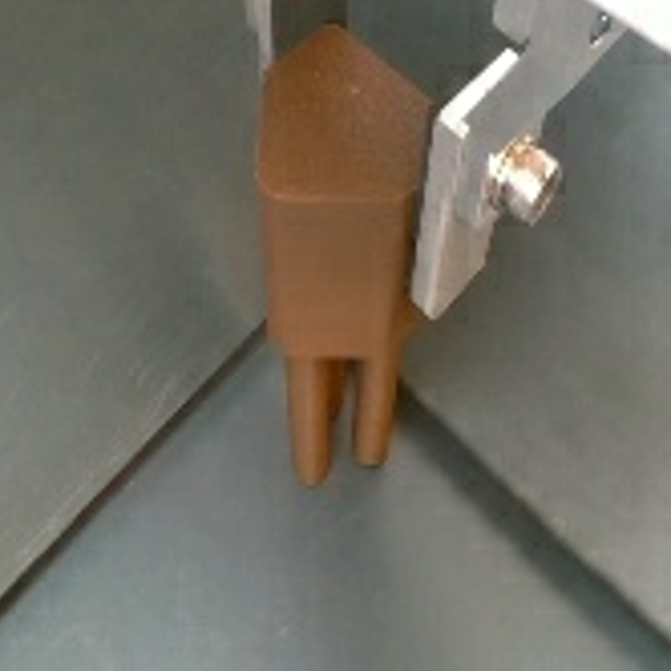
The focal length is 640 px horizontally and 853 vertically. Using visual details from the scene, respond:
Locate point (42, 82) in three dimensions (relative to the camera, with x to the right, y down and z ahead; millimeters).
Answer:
(-84, -54, 178)

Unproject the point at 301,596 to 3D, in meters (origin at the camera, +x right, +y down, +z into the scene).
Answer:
(-0.010, 0.058, 0.187)

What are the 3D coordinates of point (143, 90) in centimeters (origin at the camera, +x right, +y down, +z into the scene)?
(-6.0, -5.7, 19.5)

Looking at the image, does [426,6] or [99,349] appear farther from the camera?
[426,6]

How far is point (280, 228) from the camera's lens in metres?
0.128

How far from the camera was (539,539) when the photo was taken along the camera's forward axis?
7.75 inches

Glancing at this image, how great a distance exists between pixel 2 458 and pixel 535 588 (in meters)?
0.156

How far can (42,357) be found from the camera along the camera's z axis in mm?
180

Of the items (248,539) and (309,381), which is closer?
(309,381)

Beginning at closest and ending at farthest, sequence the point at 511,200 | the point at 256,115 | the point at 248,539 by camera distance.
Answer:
1. the point at 511,200
2. the point at 248,539
3. the point at 256,115

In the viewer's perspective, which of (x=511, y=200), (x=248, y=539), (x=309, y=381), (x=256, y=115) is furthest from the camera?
(x=256, y=115)

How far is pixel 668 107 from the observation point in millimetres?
176

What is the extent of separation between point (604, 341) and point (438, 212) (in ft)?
0.290

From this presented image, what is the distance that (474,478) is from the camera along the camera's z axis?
206mm

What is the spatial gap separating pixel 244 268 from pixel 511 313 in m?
0.088

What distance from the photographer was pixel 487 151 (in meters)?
0.113

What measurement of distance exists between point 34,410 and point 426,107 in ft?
0.412

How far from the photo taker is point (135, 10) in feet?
0.634

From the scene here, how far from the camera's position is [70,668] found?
174 mm

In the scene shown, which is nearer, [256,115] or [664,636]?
[664,636]

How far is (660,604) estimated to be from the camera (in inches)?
6.87

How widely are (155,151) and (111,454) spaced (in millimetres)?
72
